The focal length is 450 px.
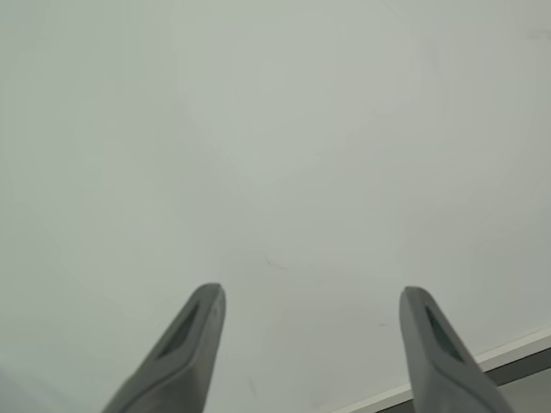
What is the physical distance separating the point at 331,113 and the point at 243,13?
0.140m

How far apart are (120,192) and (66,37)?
0.642 ft

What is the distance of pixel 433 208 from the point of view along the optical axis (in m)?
0.553

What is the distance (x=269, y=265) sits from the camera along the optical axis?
25.40 inches

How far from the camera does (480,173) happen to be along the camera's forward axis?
523 mm

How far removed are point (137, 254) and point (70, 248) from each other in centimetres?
10.9

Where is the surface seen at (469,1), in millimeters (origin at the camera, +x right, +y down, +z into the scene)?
(193, -204, 456)

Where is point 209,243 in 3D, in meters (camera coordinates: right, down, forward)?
(-0.094, 0.054, 0.652)

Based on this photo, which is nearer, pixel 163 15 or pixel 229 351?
pixel 163 15

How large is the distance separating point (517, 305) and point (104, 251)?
0.614 m

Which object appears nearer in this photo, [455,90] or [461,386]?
[461,386]

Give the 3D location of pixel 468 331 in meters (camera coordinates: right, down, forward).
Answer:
(0.285, 0.183, 0.620)

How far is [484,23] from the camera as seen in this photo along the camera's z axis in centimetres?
46.0

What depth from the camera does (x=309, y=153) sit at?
562 mm

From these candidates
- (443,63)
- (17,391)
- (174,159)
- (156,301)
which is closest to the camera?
(443,63)

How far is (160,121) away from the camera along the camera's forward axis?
589 millimetres

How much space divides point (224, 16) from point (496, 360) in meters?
0.585

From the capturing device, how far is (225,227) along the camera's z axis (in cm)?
63.4

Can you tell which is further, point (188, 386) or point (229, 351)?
point (229, 351)

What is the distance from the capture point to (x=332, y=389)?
2.395ft

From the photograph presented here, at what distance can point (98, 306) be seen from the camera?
0.756m

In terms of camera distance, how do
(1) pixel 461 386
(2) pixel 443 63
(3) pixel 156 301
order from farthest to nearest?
1. (3) pixel 156 301
2. (2) pixel 443 63
3. (1) pixel 461 386

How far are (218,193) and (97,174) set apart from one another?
0.562 feet
